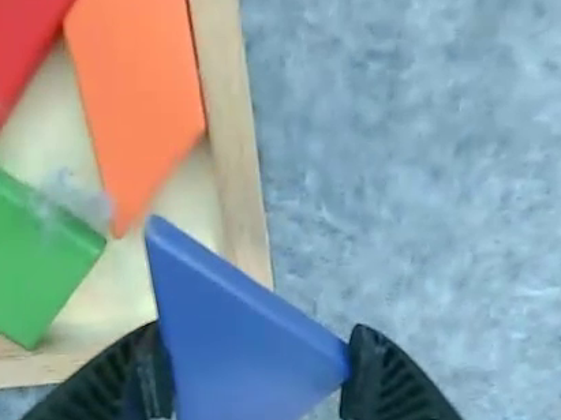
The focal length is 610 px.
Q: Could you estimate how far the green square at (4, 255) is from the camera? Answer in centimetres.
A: That's 14.0cm.
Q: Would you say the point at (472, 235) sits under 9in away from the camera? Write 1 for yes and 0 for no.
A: 1
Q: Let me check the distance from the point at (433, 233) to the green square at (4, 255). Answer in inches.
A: They're about 4.0in apart.
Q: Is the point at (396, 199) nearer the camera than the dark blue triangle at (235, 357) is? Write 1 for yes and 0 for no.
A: 0
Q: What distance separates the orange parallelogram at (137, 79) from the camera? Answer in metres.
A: Close to 0.127m.
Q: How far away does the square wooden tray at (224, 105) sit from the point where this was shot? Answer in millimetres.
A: Somewhere near 131mm.
